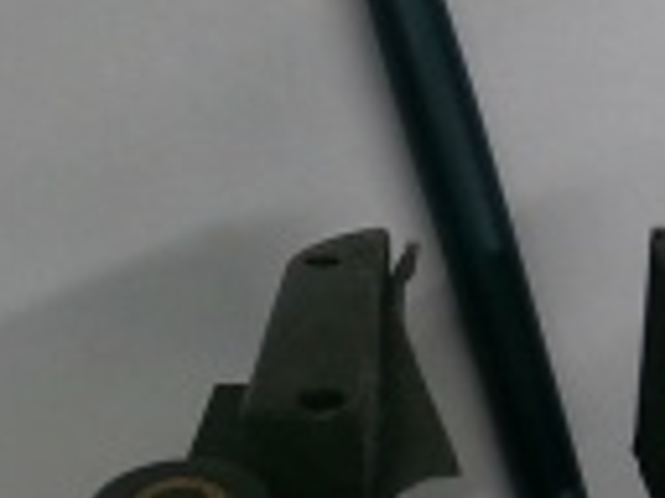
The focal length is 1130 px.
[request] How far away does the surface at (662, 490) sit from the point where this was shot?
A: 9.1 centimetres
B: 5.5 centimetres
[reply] A
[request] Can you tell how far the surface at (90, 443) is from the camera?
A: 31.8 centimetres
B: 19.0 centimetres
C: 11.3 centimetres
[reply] C
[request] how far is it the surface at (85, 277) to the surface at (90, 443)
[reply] 1.7 centimetres
